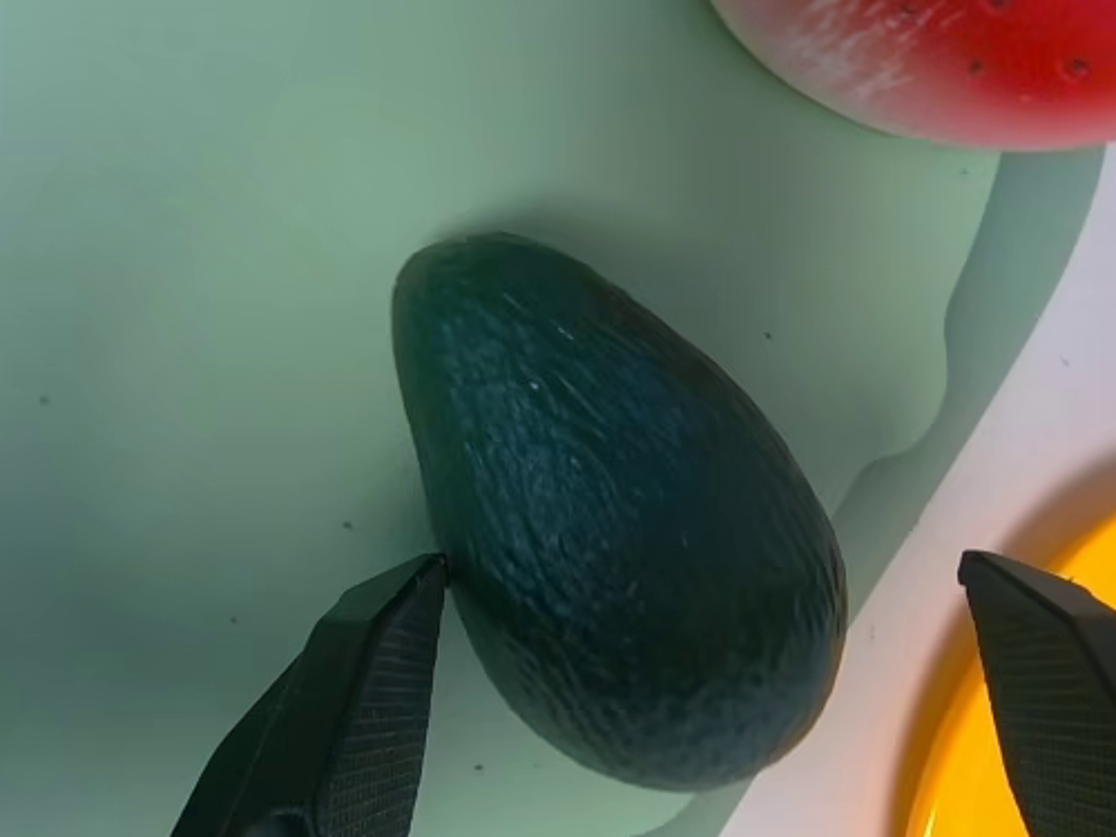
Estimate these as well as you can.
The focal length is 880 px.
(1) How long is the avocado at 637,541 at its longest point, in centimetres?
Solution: 8.8 cm end to end.
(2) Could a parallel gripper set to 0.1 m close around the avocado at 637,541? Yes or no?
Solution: yes
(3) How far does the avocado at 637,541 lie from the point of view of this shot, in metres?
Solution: Estimated at 0.122 m.
